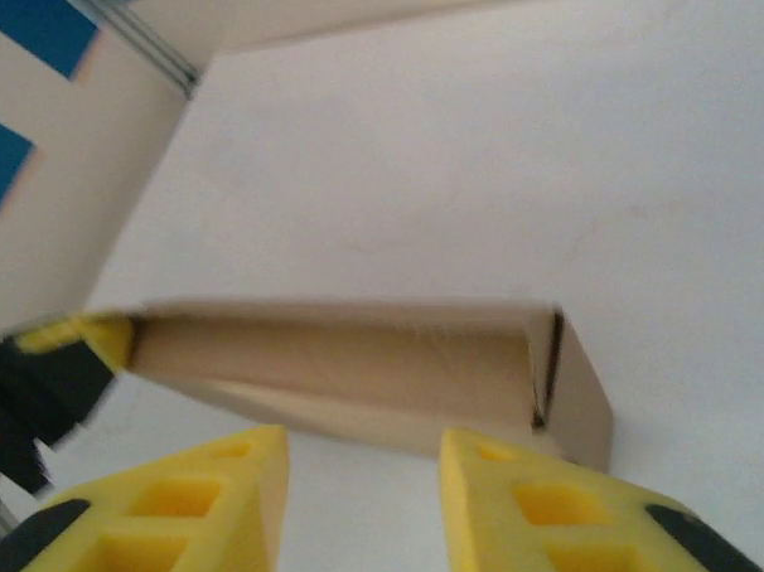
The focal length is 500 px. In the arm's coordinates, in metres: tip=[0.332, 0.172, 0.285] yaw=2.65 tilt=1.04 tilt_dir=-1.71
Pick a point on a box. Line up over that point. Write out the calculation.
Box: at (381, 373)
Going straight down, the gripper lands at: (582, 504)
Gap right in the image ≈ -0.054 m
Gap up in the image ≈ 0.050 m
Image right, in the arm's axes = (cos(yaw), sin(yaw)) = (cos(2.65), sin(2.65)) = (-0.882, 0.472)
Image up, in the arm's axes = (-sin(yaw), cos(yaw)) = (-0.472, -0.882)
Move = gap right * image right + gap up * image up = -0.054 * (-0.882, 0.472) + 0.050 * (-0.472, -0.882) = (0.024, -0.070) m
New position = tip + move = (0.332, 0.172) + (0.024, -0.070) = (0.356, 0.102) m
Distance to move = sqrt(0.024^2 + (-0.070)^2) = 0.074 m
Lined up to begin with (within 0.02 m)? 0.074 >= 0.02, so no
